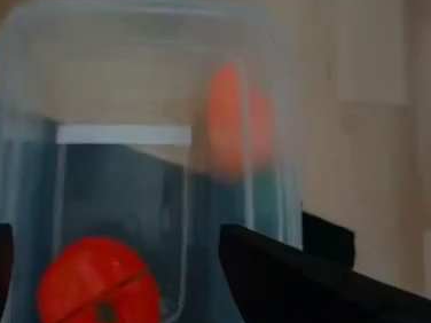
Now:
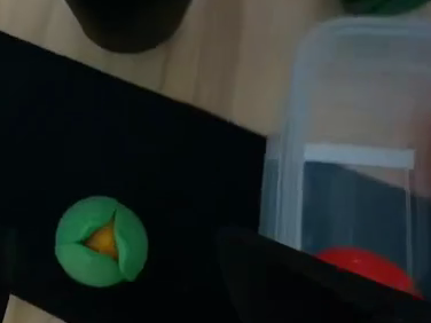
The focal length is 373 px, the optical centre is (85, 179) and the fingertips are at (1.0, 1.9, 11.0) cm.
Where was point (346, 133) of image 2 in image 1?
[118, 113]
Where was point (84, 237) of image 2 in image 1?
out of view
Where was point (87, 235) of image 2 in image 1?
out of view
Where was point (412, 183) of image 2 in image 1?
[189, 158]
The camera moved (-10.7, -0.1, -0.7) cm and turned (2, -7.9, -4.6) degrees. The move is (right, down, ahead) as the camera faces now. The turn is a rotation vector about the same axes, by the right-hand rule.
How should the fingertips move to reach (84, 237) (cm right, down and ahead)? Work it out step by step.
Match in image 1: out of view, so can't triangulate
Depth ≈ 17.0 cm
Right of the camera = (x - centre x) × depth / focal length = (84 - 85) × 17.0 / 373 = 0.0 cm
Down from the camera = (y - centre y) × depth / focal length = (237 - 179) × 17.0 / 373 = 2.6 cm
Offset = (right, down, depth) - fingertips = (0.0, 2.6, 17.0) - (1.0, 1.9, 11.0) = (-1.0, 0.7, 6.0) cm
Between the fingers? no
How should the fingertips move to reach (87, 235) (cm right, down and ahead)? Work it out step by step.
Match in image 1: out of view, so can't triangulate
Depth ≈ 17.0 cm
Right of the camera = (x - centre x) × depth / focal length = (87 - 85) × 17.0 / 373 = 0.1 cm
Down from the camera = (y - centre y) × depth / focal length = (235 - 179) × 17.0 / 373 = 2.6 cm
Offset = (right, down, depth) - fingertips = (0.1, 2.6, 17.0) - (1.0, 1.9, 11.0) = (-0.9, 0.7, 6.0) cm
Between the fingers? no
